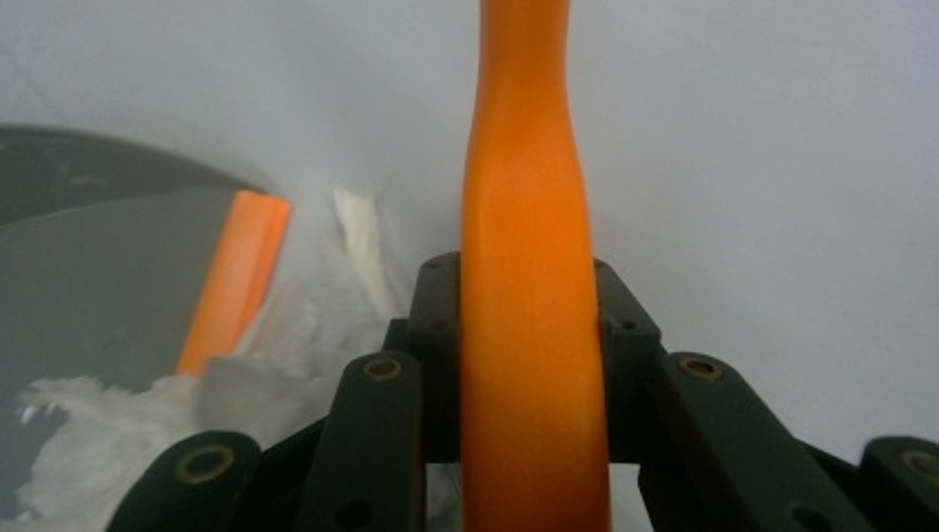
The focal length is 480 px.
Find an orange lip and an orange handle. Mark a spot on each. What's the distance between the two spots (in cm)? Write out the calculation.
Orange lip: at (233, 275), depth ≈ 15.6 cm
Orange handle: at (532, 275), depth ≈ 8.1 cm
Gap across the image ≈ 8.7 cm
Depth gap = 15.6 − 8.1 = 7.5 cm
Total distance = √(gap across the image² + depth gap²) = √(8.7² + 7.5²) = 11.5 cm
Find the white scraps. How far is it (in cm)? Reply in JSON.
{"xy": [275, 355], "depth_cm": 14.4}
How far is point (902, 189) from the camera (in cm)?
15.4
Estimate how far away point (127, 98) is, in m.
0.179
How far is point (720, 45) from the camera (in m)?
0.172
